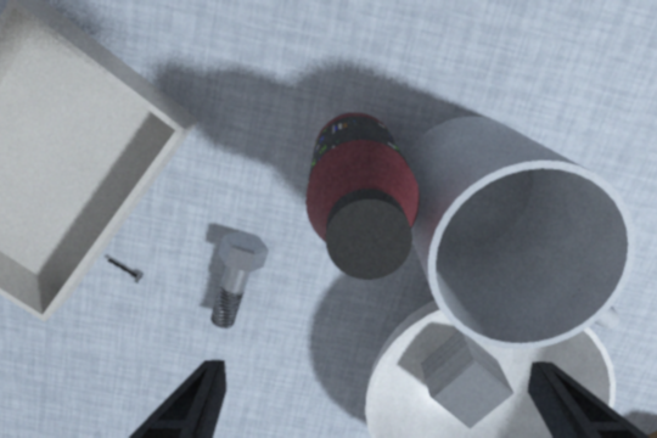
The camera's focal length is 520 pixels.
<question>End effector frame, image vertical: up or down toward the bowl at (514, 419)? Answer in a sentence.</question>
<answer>Nudge it down.</answer>
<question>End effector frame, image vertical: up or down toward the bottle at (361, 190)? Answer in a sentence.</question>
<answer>Nudge it up.</answer>
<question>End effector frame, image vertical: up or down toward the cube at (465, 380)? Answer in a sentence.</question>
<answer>Nudge it down.</answer>
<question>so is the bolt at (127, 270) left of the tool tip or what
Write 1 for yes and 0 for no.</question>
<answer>1</answer>
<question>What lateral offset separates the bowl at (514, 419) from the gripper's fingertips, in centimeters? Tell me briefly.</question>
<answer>Around 11.6 centimetres right.</answer>
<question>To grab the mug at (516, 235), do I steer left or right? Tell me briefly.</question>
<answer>Easy: right.</answer>
